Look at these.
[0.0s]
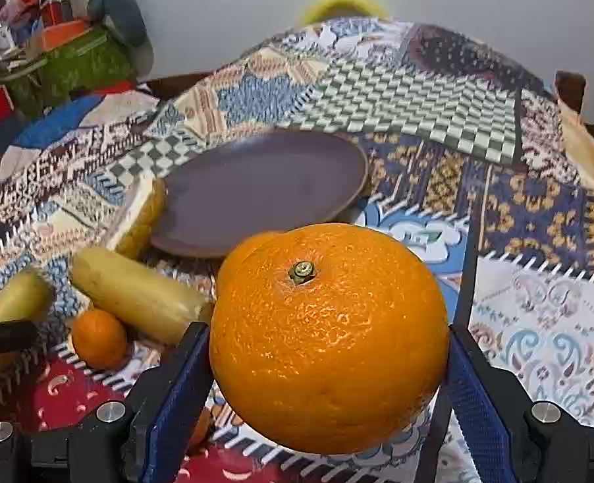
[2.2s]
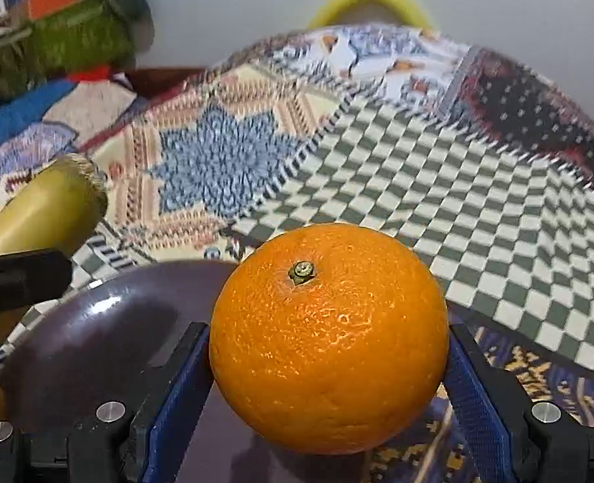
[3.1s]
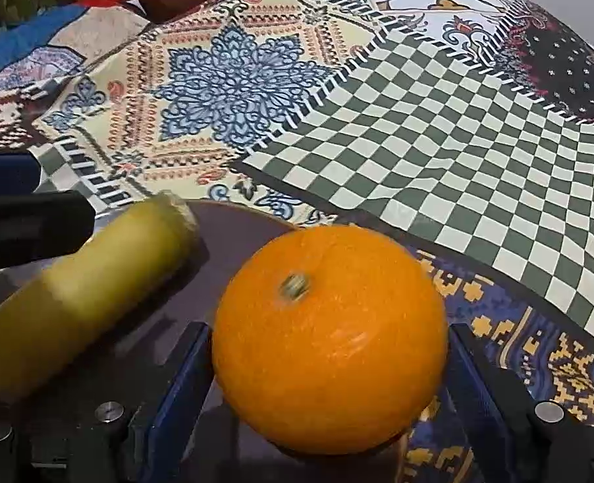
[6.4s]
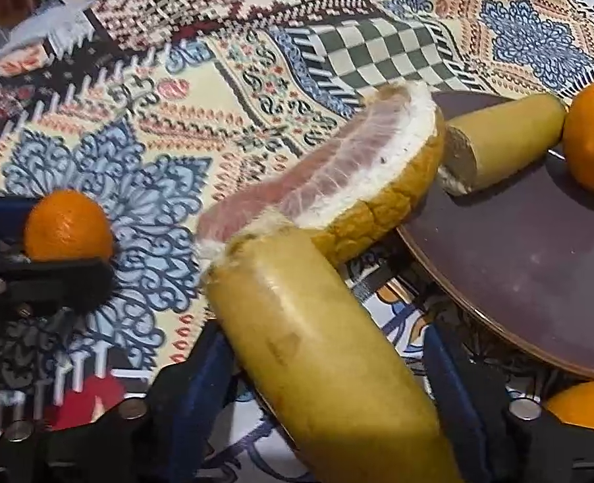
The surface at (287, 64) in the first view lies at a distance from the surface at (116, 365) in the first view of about 48.6 cm.
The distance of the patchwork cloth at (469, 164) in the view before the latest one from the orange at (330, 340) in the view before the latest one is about 18.0 cm.
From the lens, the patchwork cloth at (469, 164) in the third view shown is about 22.4 cm away.
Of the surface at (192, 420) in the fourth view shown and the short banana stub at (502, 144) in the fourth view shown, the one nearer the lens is the surface at (192, 420) in the fourth view shown.
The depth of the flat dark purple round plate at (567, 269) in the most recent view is 15.9 cm.
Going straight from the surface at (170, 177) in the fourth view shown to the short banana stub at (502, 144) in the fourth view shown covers 15.1 cm.
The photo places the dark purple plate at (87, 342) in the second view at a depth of 20.0 cm.
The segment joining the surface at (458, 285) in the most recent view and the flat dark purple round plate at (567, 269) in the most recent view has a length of 7.5 cm.
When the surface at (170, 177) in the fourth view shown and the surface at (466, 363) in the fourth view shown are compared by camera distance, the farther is the surface at (170, 177) in the fourth view shown.
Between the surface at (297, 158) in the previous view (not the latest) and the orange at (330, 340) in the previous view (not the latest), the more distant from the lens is the surface at (297, 158) in the previous view (not the latest).
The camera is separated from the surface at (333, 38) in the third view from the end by 41.0 cm.
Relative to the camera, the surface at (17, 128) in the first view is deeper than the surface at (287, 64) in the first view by 44.1 cm.
